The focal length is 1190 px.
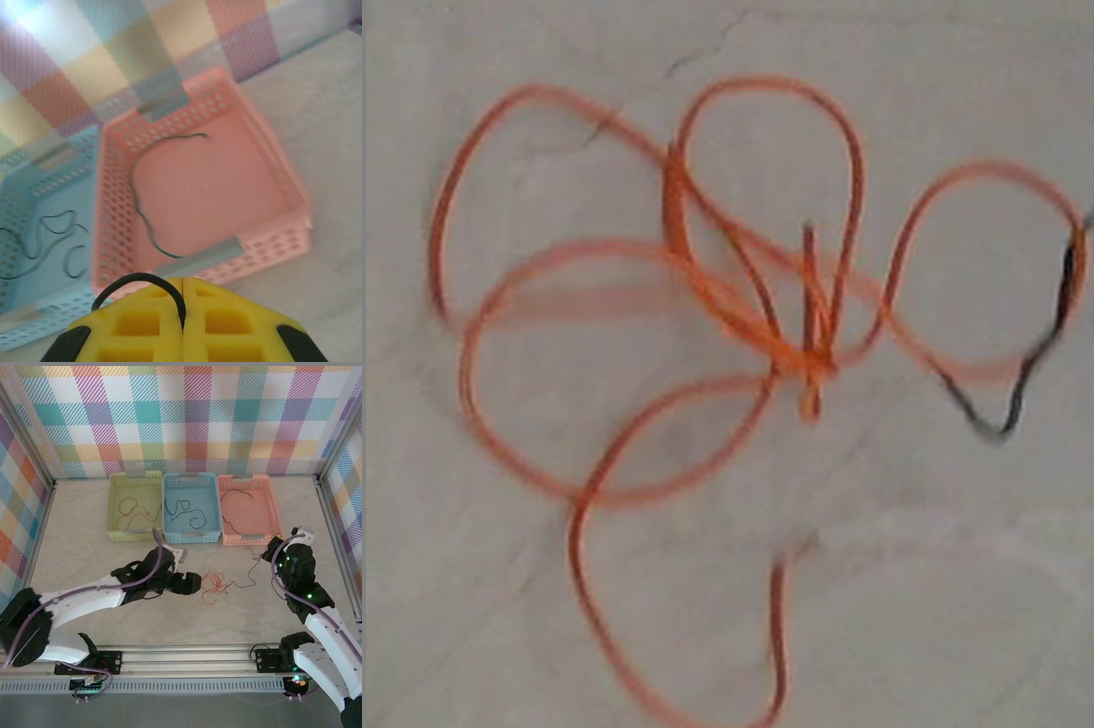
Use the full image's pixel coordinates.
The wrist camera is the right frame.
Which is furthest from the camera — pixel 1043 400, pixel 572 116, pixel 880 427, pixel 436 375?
pixel 1043 400

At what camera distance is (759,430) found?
0.765ft

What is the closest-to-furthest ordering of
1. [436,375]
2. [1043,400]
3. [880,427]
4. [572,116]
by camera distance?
[436,375]
[572,116]
[880,427]
[1043,400]

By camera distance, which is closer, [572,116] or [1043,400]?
[572,116]

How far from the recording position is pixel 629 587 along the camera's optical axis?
0.698ft

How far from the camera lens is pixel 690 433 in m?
0.224

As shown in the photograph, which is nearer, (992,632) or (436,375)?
(436,375)

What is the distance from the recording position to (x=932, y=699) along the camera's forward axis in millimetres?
246

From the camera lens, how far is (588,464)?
0.695 ft

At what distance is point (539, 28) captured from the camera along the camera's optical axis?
0.219m

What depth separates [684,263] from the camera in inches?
9.03

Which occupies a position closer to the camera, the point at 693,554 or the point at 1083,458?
the point at 693,554

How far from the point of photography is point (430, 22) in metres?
0.207

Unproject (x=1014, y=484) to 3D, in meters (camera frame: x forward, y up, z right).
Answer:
(0.268, -0.027, 0.063)

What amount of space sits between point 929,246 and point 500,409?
0.109 meters

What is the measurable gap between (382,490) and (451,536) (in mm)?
14

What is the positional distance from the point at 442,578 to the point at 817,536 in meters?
0.077

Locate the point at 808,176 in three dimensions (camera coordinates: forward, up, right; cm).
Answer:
(24.9, 3.9, 1.6)

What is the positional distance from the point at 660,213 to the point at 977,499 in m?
0.095

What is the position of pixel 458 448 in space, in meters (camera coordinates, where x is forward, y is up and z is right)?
(0.199, -0.014, -0.046)

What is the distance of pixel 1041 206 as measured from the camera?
11.31 inches

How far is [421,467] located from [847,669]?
95 mm

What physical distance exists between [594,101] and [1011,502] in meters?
0.127
